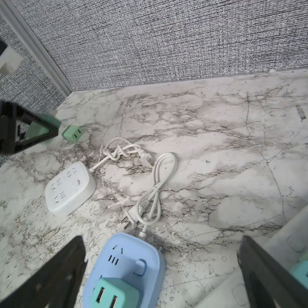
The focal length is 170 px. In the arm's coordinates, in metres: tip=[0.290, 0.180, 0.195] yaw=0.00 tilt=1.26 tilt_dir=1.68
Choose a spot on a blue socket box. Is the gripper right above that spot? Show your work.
Blue socket box: at (127, 259)
Spot straight below the gripper: (209, 295)
Error right in the picture: about -0.106 m
Error up in the picture: about 0.037 m
Picture right, in the arm's axes = (cos(yaw), sin(yaw)) = (cos(0.00), sin(0.00)) = (1.000, 0.000)
Picture up, in the arm's axes = (-sin(yaw), cos(yaw)) = (0.000, 1.000)
Move = error right * picture right + error up * picture up = -0.106 * (1.000, 0.000) + 0.037 * (0.000, 1.000) = (-0.106, 0.037) m
Goal = tip + move = (0.290, 0.180) + (-0.106, 0.037) = (0.184, 0.217) m
Length of the move = sqrt((-0.106)^2 + 0.037^2) = 0.112 m
Lined up (within 0.02 m)? 0.112 >= 0.02, so no
